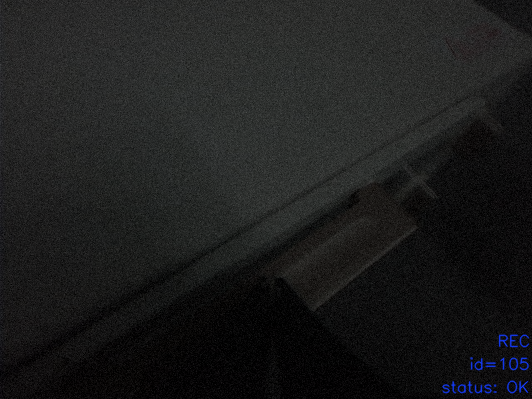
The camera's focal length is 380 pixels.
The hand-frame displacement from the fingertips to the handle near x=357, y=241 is 3.1 centimetres right, 0.9 centimetres up and 0.9 centimetres forward.
